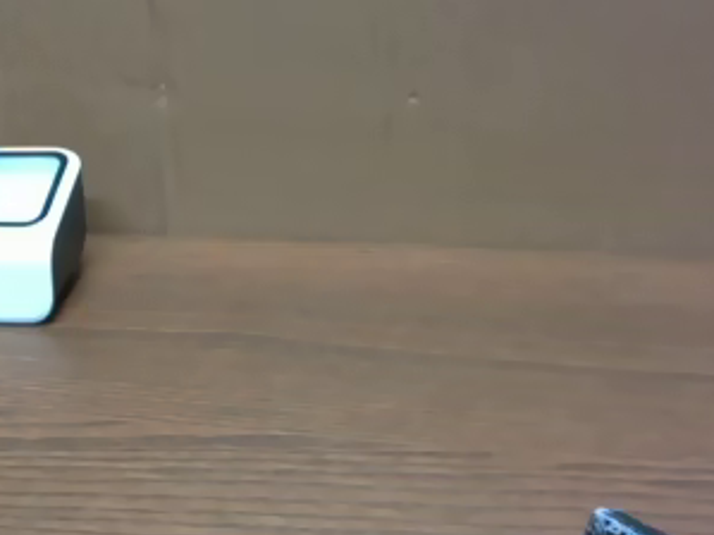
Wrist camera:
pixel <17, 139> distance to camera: 24 inches
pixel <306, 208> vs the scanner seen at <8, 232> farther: Pixel <306, 208>
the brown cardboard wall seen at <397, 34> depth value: 23 inches
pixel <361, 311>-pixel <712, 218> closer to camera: Pixel <361, 311>
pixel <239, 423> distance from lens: 16 inches
